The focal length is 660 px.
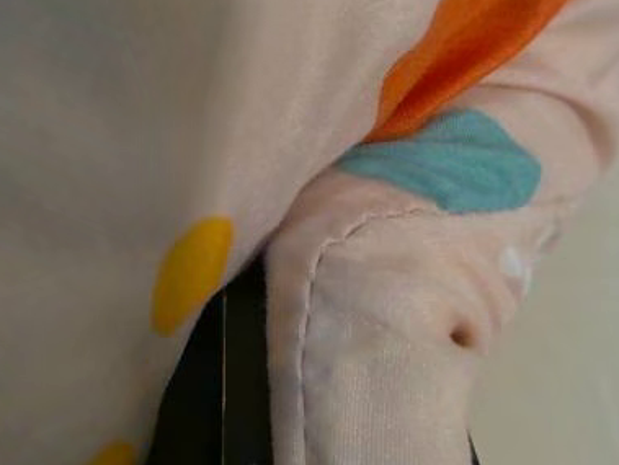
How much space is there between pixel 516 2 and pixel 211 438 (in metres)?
0.069

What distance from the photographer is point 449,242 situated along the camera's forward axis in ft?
0.298

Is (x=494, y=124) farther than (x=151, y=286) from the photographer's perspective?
Yes

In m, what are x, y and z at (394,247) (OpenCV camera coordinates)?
(0.010, 0.002, 0.082)

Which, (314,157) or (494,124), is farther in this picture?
(494,124)

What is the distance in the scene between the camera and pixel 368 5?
67 millimetres

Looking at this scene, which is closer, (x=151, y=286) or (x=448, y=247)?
(x=151, y=286)

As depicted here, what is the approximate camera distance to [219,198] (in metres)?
0.066

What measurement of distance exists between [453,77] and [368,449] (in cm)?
5.2

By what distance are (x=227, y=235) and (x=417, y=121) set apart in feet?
0.122

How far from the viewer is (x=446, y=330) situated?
0.257ft

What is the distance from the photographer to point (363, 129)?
8.3 cm

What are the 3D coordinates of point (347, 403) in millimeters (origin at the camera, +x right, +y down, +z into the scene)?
(4, 19, 77)

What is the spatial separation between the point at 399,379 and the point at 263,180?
0.025m

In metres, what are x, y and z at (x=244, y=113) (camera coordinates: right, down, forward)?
(-0.006, -0.011, 0.063)

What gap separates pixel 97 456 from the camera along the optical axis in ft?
0.228

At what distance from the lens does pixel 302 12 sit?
0.064 meters

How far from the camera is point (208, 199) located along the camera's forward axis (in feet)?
0.215

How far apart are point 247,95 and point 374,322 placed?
0.029 metres

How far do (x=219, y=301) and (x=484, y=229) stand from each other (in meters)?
0.040

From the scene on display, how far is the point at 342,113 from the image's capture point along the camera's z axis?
2.94 inches
